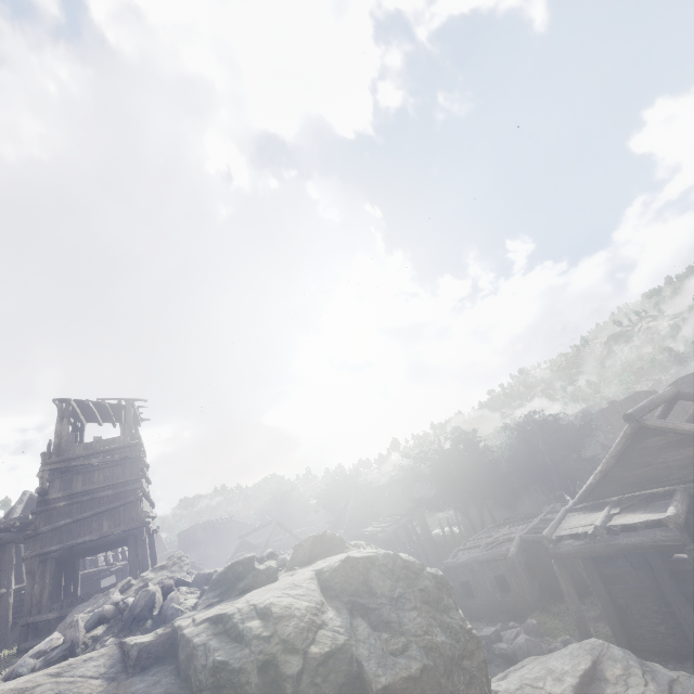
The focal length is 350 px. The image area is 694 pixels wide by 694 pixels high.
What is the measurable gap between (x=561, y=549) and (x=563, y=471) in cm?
2200

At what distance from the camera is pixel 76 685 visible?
17.2 ft

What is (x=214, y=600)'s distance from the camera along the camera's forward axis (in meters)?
6.86

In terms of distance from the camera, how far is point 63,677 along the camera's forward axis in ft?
17.7

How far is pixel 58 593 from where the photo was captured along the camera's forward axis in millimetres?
14070

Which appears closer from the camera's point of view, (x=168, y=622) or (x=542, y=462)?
(x=168, y=622)

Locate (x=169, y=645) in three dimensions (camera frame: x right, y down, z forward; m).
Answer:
(-3.01, 5.07, 5.89)

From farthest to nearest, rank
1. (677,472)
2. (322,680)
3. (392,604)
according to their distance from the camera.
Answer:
1. (677,472)
2. (392,604)
3. (322,680)

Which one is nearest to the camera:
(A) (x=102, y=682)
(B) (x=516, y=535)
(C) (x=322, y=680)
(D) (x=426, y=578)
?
(C) (x=322, y=680)

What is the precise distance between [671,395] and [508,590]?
14.9 m

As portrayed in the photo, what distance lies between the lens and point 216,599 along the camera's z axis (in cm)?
689

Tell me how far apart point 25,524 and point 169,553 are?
51576 mm

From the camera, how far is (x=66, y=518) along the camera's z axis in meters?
13.3

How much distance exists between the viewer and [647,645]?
1280cm

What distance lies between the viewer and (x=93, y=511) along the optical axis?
44.5 feet

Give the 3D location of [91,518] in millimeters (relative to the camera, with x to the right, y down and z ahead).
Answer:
(-9998, 6729, 13586)

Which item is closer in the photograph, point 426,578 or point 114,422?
point 426,578

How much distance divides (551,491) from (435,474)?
14.4 metres

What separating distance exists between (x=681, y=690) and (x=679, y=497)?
5312mm

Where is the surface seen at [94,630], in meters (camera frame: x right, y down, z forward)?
(-5.28, 5.93, 7.26)

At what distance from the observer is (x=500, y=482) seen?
3734 cm

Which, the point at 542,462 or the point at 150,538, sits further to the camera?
the point at 542,462

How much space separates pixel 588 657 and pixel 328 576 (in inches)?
374
